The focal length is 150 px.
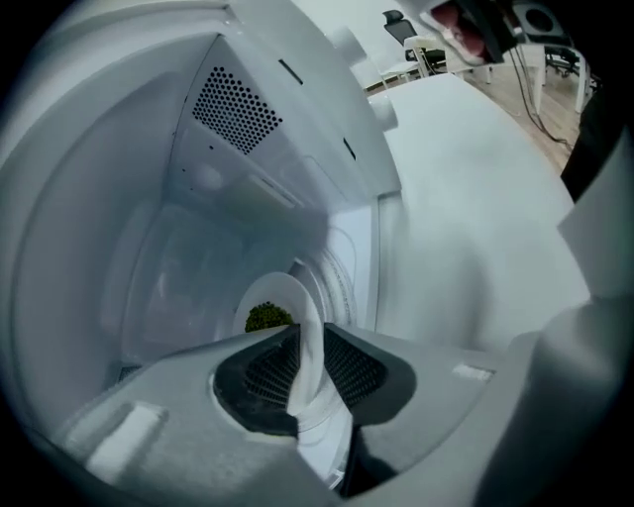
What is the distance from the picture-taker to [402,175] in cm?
20.0

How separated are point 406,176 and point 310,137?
177 millimetres

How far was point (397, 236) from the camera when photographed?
6.81 inches

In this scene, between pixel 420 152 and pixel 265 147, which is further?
pixel 420 152

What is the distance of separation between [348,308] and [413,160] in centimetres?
24.7

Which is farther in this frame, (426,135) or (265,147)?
(426,135)

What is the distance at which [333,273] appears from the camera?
0.155m

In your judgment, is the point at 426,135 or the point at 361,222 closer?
the point at 361,222

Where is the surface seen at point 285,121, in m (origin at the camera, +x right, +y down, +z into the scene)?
(-0.021, -0.092, 0.085)

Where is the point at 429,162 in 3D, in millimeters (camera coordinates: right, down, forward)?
(175, -137, 177)

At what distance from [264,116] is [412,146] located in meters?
0.261

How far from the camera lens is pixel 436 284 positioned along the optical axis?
128 mm

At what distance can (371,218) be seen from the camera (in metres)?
0.154

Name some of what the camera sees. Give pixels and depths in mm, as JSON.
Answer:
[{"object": "white plate", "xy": [282, 295], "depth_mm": 144}, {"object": "green food", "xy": [265, 318], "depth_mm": 143}]

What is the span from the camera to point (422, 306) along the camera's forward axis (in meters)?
0.129

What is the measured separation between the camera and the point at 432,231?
14.8cm

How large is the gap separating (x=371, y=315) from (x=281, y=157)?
0.546ft

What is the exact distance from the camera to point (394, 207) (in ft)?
0.617
